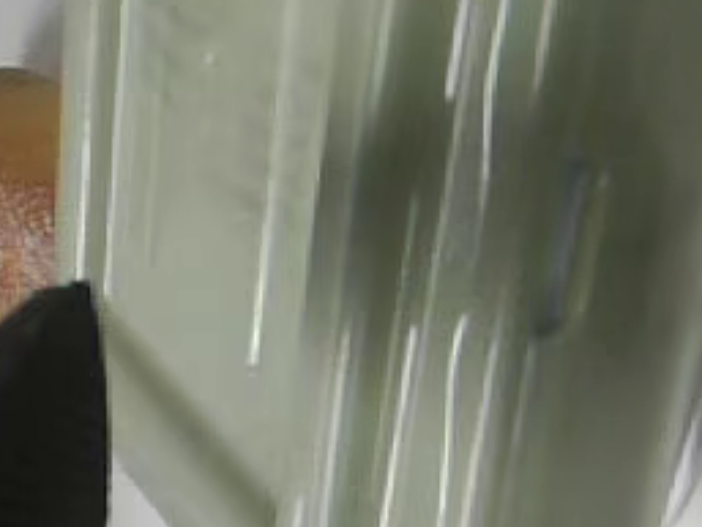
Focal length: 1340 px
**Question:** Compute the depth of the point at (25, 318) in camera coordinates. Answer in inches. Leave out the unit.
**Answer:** 4.4

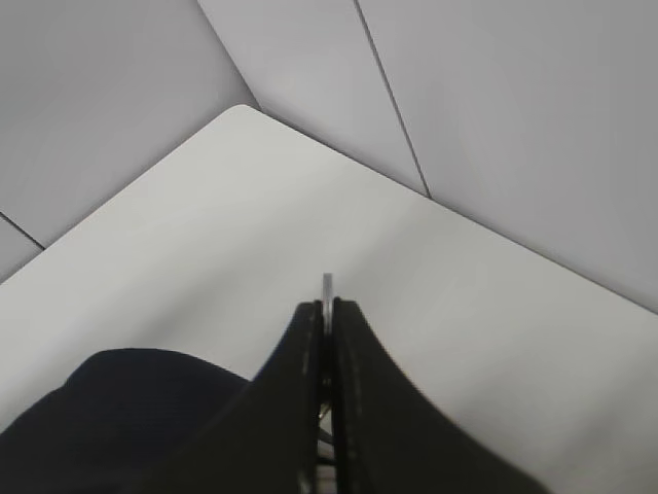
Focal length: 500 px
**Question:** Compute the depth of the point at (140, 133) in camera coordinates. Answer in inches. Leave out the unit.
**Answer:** 26.4

